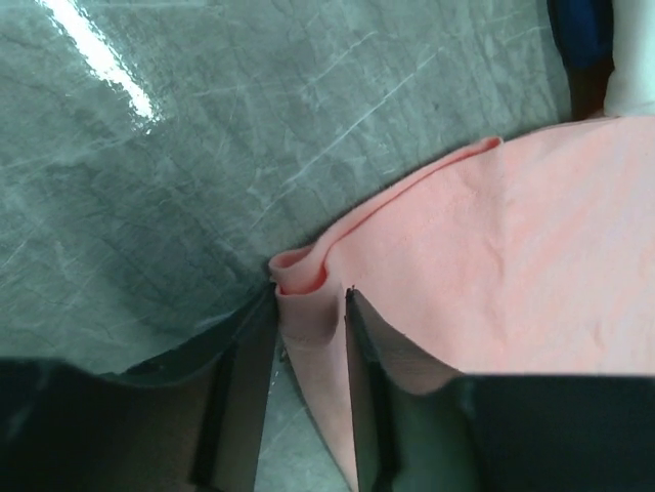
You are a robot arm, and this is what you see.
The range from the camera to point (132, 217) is 121 millimeters.
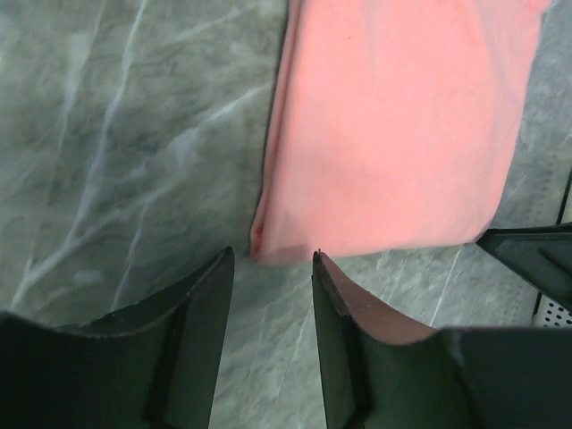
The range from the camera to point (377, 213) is 189 millimeters.
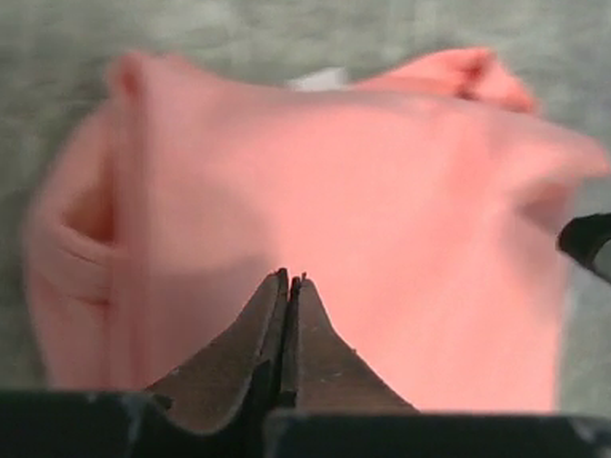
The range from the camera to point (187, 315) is 161 millimeters.
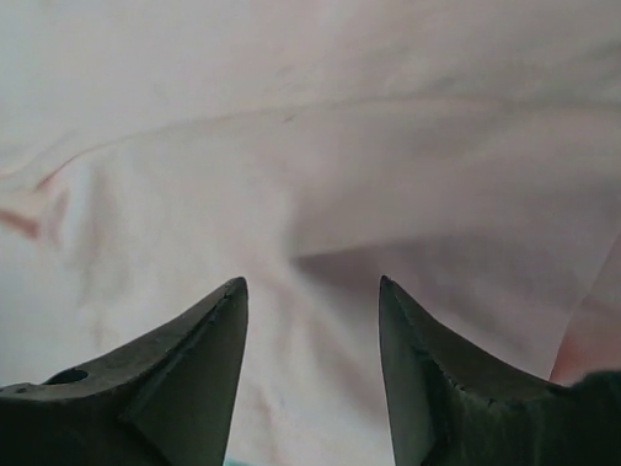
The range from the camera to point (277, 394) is 204 millimeters.
